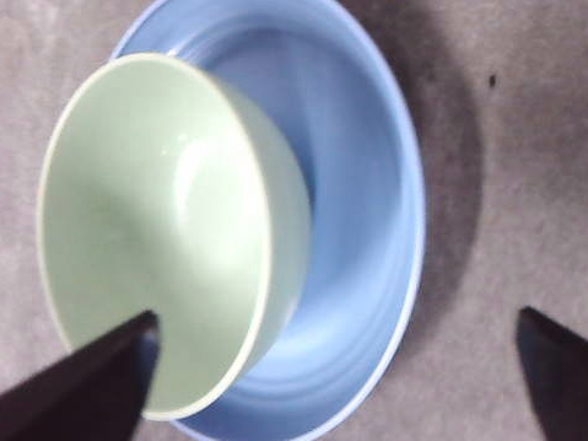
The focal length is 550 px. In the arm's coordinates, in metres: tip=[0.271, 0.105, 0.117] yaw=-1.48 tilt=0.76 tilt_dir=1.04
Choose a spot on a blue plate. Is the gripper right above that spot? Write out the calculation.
Blue plate: pixel (257, 26)
Going straight down, the gripper lands at: (496, 288)
Error right in the picture ≈ -0.104 m
Error up in the picture ≈ 0.110 m
Picture right, in the arm's axes = (cos(yaw), sin(yaw)) = (cos(-1.48), sin(-1.48)) = (0.091, -0.996)
Picture up, in the arm's axes = (-sin(yaw), cos(yaw)) = (0.996, 0.091)
Move = error right * picture right + error up * picture up = -0.104 * (0.091, -0.996) + 0.110 * (0.996, 0.091) = (0.100, 0.114) m
New position = tip + move = (0.271, 0.105) + (0.100, 0.114) = (0.371, 0.219) m
Length of the move = sqrt(0.100^2 + 0.114^2) = 0.152 m
Lined up (within 0.02 m)? 0.152 >= 0.02, so no
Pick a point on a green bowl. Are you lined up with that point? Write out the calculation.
Green bowl: pixel (174, 210)
Going straight down, the gripper lands at: (496, 288)
Error right in the picture ≈ -0.155 m
Error up in the picture ≈ 0.026 m
Picture right, in the arm's axes = (cos(yaw), sin(yaw)) = (cos(-1.48), sin(-1.48)) = (0.091, -0.996)
Picture up, in the arm's axes = (-sin(yaw), cos(yaw)) = (0.996, 0.091)
Move = error right * picture right + error up * picture up = -0.155 * (0.091, -0.996) + 0.026 * (0.996, 0.091) = (0.012, 0.157) m
New position = tip + move = (0.271, 0.105) + (0.012, 0.157) = (0.283, 0.262) m
Length of the move = sqrt(0.012^2 + 0.157^2) = 0.157 m
Lined up (within 0.02 m)? 0.157 >= 0.02, so no
